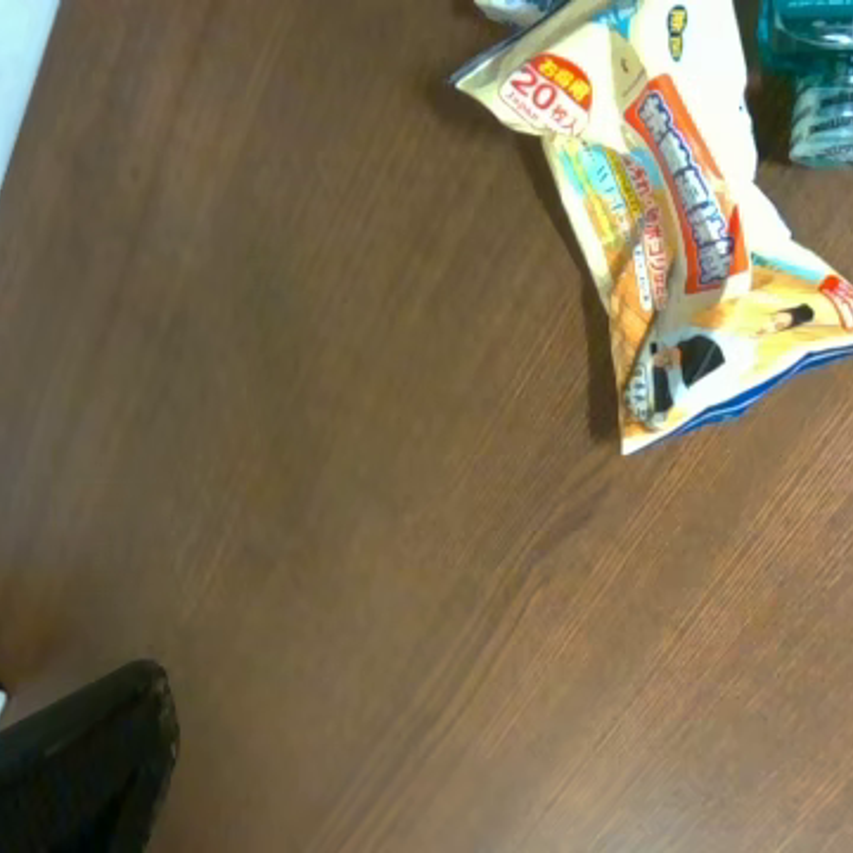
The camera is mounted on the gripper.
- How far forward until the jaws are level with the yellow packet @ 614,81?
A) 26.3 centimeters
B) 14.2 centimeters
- A)
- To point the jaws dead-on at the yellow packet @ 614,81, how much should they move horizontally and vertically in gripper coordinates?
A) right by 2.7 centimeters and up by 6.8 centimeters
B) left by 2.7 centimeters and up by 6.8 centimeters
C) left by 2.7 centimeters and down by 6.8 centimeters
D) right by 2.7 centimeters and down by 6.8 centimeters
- A)
